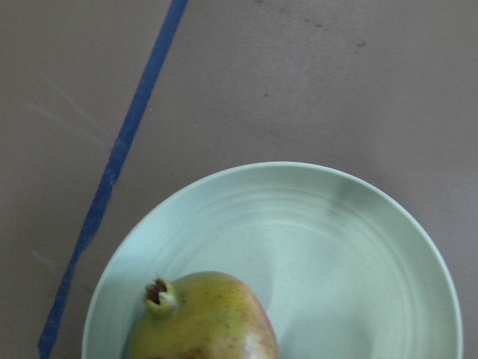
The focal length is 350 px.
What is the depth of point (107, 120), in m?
0.226
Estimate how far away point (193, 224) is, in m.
0.218
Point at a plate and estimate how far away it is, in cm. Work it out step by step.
Position in the image: (347, 276)
Edges: (110, 260), (443, 260)
Size in the image = 443 - 110 = 333 px
Real size ≈ 19.8 cm
Distance from the camera = focal length · real size / size in the image = 350 · 19.8 / 333 = 20.8 cm
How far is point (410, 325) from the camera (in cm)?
22.5
